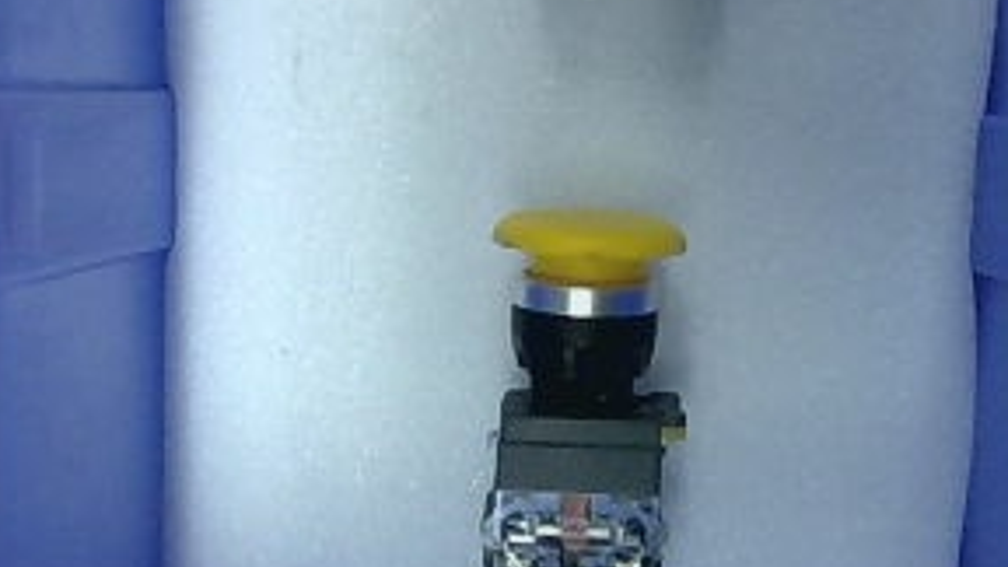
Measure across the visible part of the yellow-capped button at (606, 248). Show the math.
Real size ≈ 3.4 cm
Edges: (509, 248), (684, 248)
Apparent size = 684 - 509 = 175 px
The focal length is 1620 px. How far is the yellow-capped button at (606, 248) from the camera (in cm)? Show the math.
Distance = focal length × real size / apparent size = 1620 × 3.4 / 175 = 31.5 cm
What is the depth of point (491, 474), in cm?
34.9
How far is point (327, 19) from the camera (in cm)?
33.7
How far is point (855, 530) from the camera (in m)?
0.35
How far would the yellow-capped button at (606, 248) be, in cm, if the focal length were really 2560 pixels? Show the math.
Distance = focal length × real size / apparent size = 2560 × 3.4 / 175 = 49.7 cm
